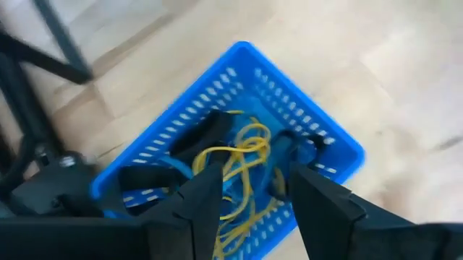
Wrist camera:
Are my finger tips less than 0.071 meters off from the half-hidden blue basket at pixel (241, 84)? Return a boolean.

false

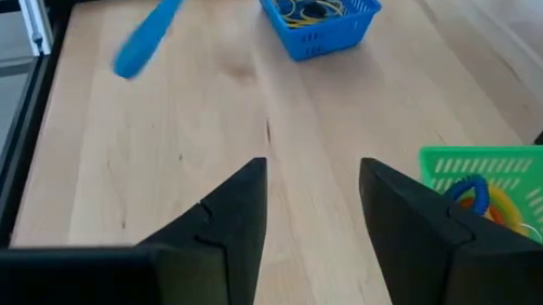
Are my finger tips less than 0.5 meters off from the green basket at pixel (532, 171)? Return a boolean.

true

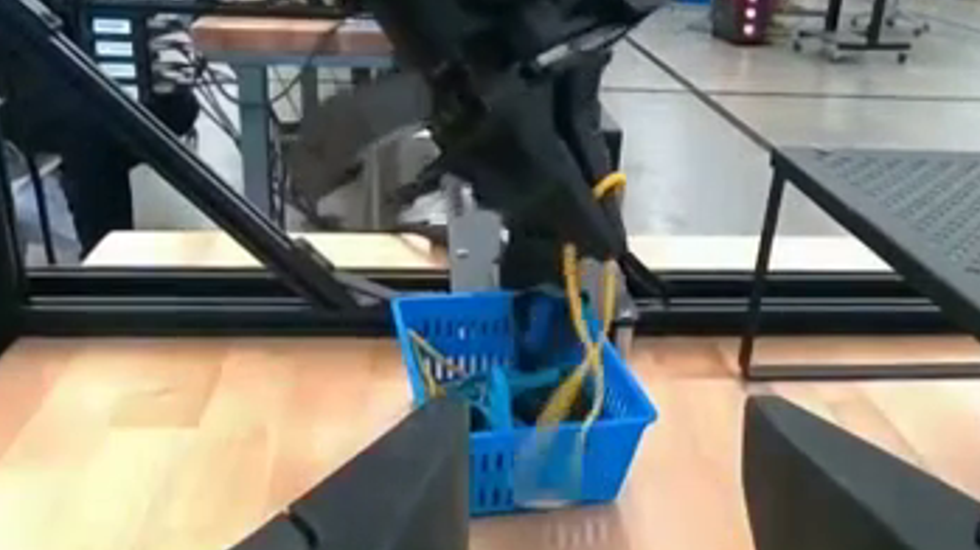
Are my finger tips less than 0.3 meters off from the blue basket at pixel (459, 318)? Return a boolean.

false

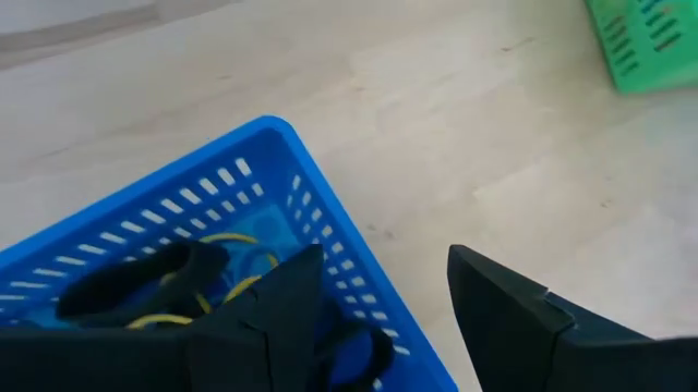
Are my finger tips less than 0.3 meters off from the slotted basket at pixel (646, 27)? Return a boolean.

true

